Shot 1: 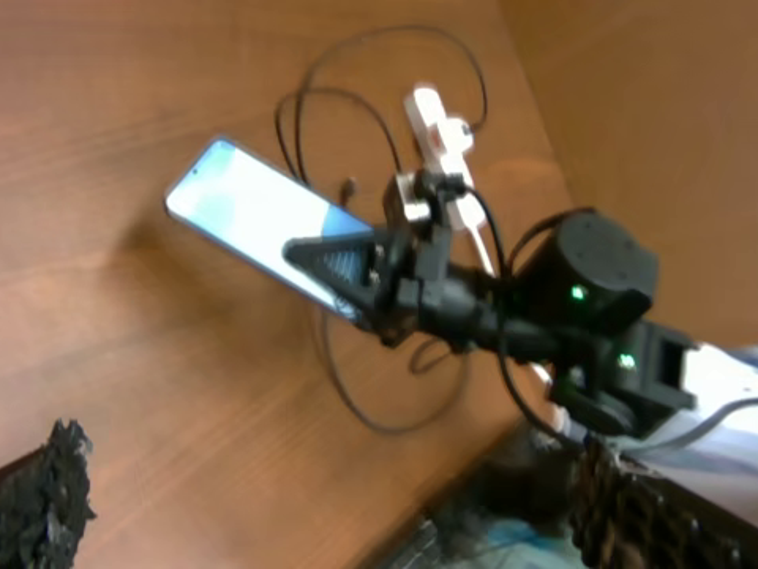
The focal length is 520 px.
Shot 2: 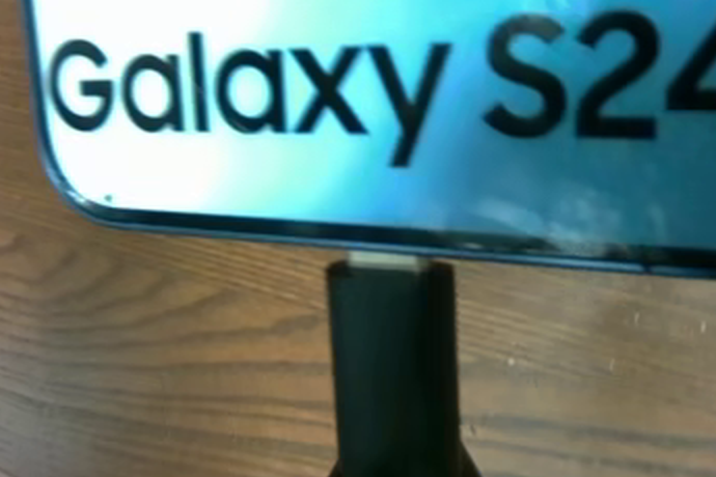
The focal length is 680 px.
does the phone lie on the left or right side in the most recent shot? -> right
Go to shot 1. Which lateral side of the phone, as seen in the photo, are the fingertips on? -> right
